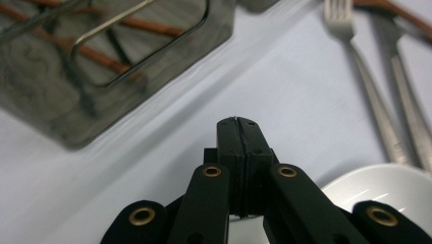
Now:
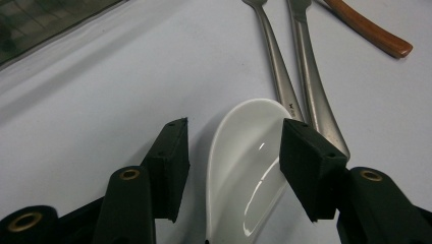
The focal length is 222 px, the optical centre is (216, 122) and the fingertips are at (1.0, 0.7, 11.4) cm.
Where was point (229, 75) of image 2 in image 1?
[327, 113]
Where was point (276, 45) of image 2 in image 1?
[370, 79]
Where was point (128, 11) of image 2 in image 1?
[228, 51]
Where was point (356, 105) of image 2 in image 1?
out of view
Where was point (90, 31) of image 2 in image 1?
[198, 70]
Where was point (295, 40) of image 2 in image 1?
[390, 75]
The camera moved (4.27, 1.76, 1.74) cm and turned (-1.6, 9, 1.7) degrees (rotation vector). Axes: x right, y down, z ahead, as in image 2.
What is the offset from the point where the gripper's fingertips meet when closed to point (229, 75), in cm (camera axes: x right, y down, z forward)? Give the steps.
In image 1: (327, 113)
Lens distortion: small
With the camera's turn undone = (327, 113) rotated by (1.6, -9, -1.7) degrees = (286, 105)
Parallax in x = 286 - 229 = 57 px
Pixels from centre = 286 - 216 = 70 px
Depth = (focal length * move right - pixels from centre * move ahead) / parallax = (222 * 4.27 - 70 * 1.74) / 57 = (947.94 - 121.8) / 57 = 826.14 / 57 = 14.5 cm
Right of the camera = (x - centre x) * depth / focal length = (229 - 216) * 14.5 / 222 = 0.8 cm
Down from the camera = (y - centre y) * depth / focal length = (75 - 122) * 14.5 / 222 = -3.1 cm
From the fingertips = (right, down, depth) - fingertips = (0.8, -3.1, 14.5) - (1.0, 0.7, 11.4) = (-0.2, -3.8, 3.1) cm
Between the fingers? no
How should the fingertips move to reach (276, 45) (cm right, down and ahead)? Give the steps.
In image 1: (370, 79)
Lens distortion: small
With the camera's turn undone = (370, 79) rotated by (1.6, -9, -1.7) degrees = (323, 73)
Parallax in x = 323 - 276 = 47 px
Pixels from centre = 323 - 216 = 107 px
Depth = (focal length * move right - pixels from centre * move ahead) / parallax = (222 * 4.27 - 107 * 1.74) / 47 = (947.94 - 186.18) / 47 = 761.76 / 47 = 16.2 cm
Right of the camera = (x - centre x) * depth / focal length = (276 - 216) * 16.2 / 222 = 4.4 cm
Down from the camera = (y - centre y) * depth / focal length = (45 - 122) * 16.2 / 222 = -5.6 cm
From the fingertips = (right, down, depth) - fingertips = (4.4, -5.6, 16.2) - (1.0, 0.7, 11.4) = (3.4, -6.3, 4.8) cm
Between the fingers? no
